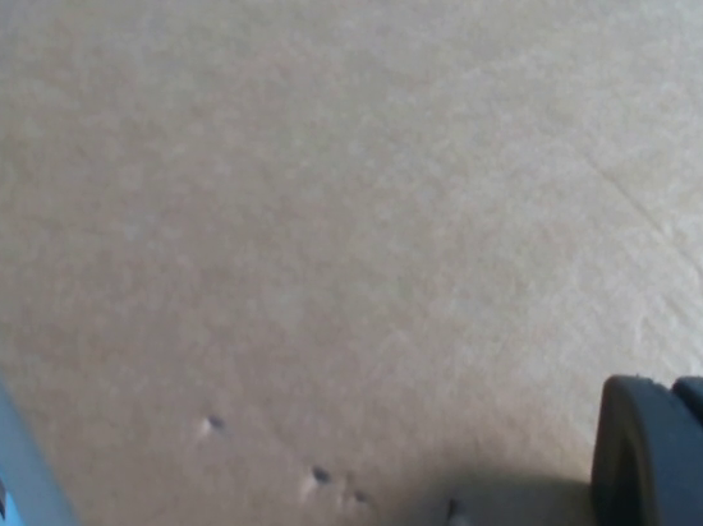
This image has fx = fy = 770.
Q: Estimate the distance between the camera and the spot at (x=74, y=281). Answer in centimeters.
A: 12.3
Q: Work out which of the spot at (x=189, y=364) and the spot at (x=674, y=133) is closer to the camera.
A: spot at (x=189, y=364)
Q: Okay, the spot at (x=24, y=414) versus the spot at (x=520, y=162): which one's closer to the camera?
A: spot at (x=24, y=414)
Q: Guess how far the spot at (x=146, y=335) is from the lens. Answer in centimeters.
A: 12.0
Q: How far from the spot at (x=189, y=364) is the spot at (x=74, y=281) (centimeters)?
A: 2.3
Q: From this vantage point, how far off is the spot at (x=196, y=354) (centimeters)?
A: 12.0
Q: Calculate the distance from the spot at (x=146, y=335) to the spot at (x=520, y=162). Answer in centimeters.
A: 8.2
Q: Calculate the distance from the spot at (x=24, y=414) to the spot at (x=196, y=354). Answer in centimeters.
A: 2.5
